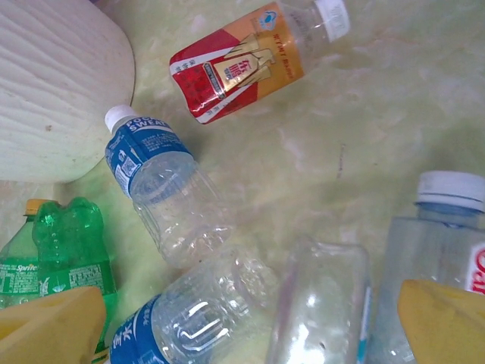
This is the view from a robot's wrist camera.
Could you tell me how far to the left or right the orange-red bottle located at (242, 64) is from the fingers? Answer in a sentence.
Answer: The lateral move that lines the hand up with the orange-red bottle located at (242, 64) is 3 mm left.
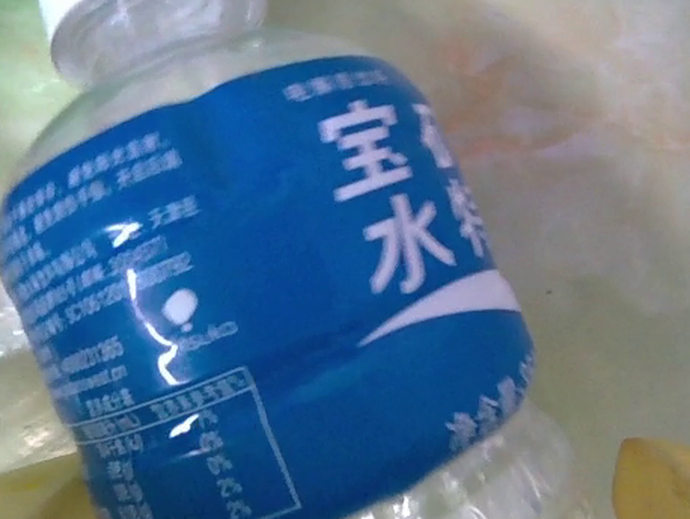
Could you tell me how far to the left or right the blue-labelled bottle located at (265, 334) is from the fingers? Answer in a sentence.
Answer: The lateral move that lines the hand up with the blue-labelled bottle located at (265, 334) is 11 mm left.
